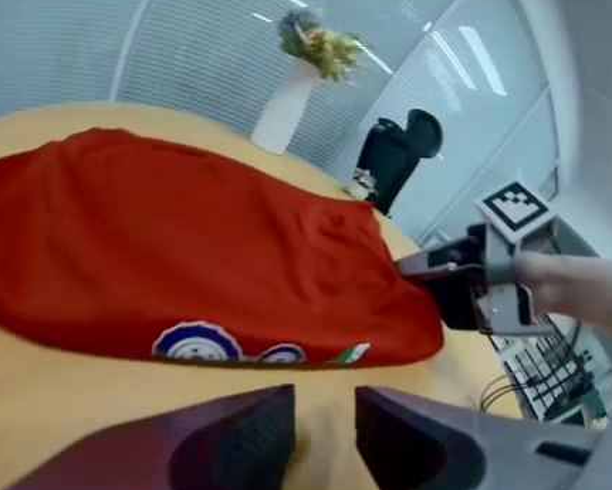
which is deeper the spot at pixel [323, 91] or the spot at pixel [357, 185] the spot at pixel [323, 91]
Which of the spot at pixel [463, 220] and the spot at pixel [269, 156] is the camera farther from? the spot at pixel [463, 220]
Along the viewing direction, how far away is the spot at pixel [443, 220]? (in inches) 65.9 in
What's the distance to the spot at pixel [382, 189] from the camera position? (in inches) 30.8 in
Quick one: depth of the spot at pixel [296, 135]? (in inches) 40.1 in
